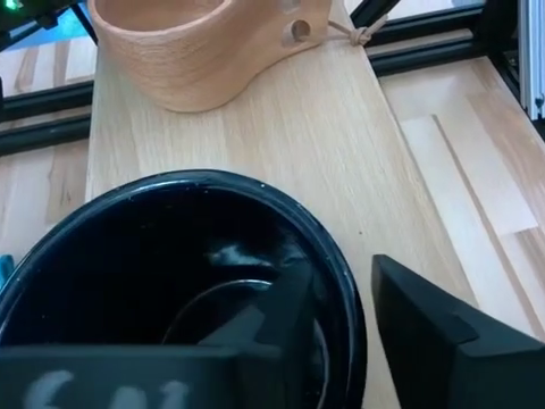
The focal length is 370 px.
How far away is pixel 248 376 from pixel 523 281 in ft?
1.104

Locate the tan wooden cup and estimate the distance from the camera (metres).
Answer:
(191, 51), 0.202 metres

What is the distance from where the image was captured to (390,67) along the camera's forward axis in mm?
407

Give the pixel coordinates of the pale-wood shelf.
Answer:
(315,149)

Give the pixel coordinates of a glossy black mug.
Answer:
(168, 285)

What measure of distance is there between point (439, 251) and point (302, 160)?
8.6 cm

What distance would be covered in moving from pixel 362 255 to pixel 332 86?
11.3cm

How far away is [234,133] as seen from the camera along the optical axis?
222 mm

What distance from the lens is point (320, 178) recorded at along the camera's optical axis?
7.70 inches

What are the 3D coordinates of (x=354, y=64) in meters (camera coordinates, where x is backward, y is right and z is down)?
(-0.236, 0.054, -0.091)

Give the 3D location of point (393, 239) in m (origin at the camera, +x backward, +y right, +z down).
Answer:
(-0.172, 0.058, 0.017)

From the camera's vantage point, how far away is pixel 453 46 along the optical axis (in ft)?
1.340

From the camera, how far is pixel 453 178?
340 mm

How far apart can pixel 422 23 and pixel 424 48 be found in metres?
0.035

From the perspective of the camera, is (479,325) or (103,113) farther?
(103,113)

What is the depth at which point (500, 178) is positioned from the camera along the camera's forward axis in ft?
1.090

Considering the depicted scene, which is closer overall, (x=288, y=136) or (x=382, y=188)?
(x=382, y=188)

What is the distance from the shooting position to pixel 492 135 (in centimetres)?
35.5

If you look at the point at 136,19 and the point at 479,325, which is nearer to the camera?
the point at 479,325

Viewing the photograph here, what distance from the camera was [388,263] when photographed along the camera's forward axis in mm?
97
